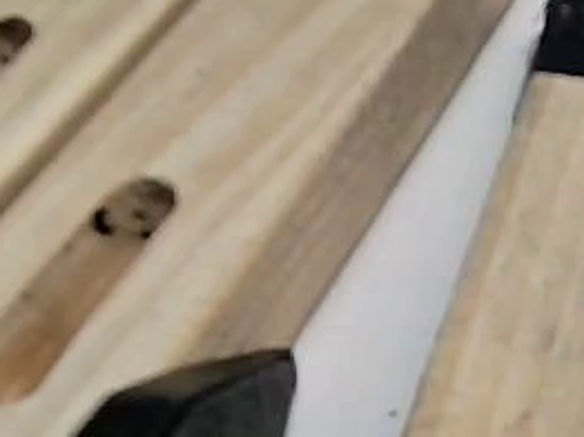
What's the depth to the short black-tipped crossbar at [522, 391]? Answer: approximately 8.0 centimeters
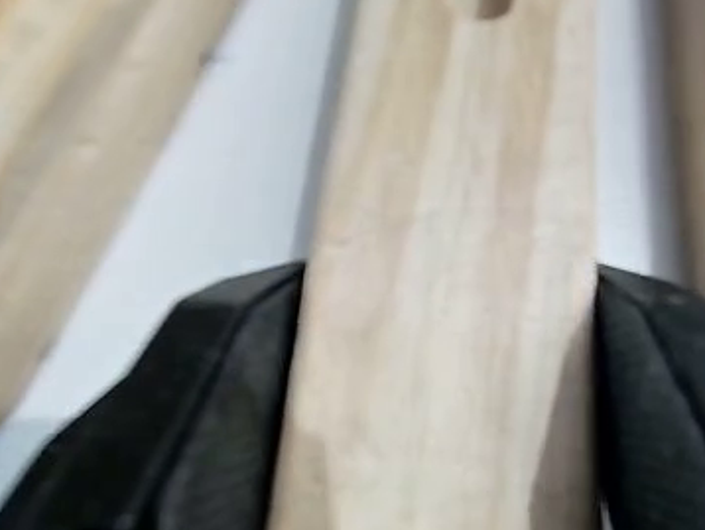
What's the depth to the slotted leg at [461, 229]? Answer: approximately 8.7 centimeters
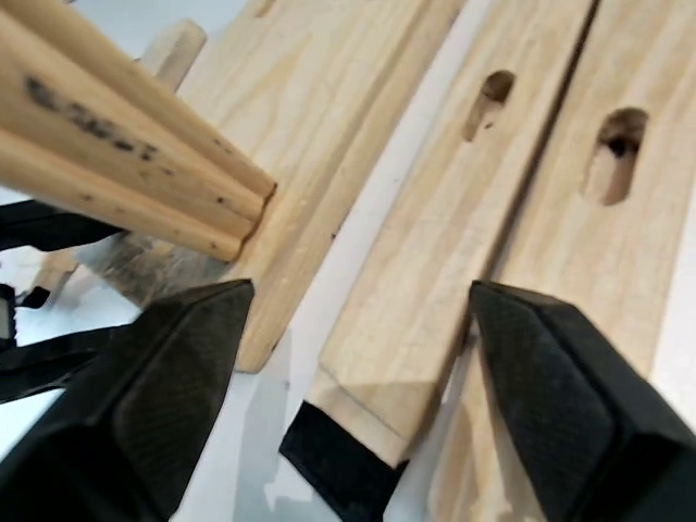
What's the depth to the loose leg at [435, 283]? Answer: approximately 10.8 centimeters
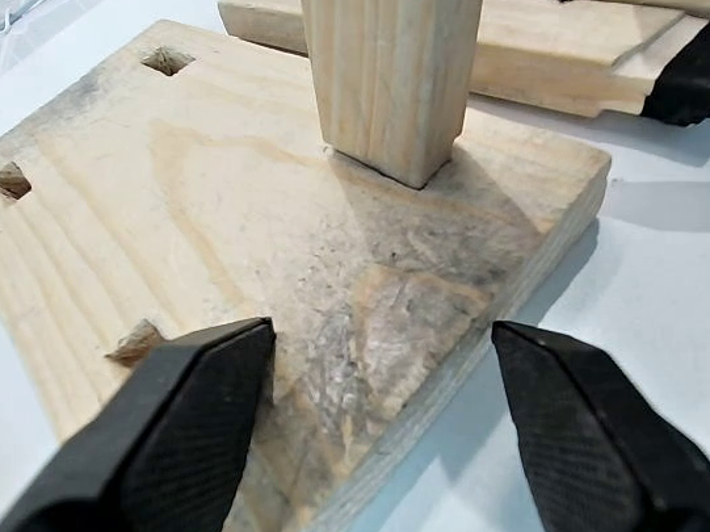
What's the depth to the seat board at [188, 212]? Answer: approximately 13.3 centimeters
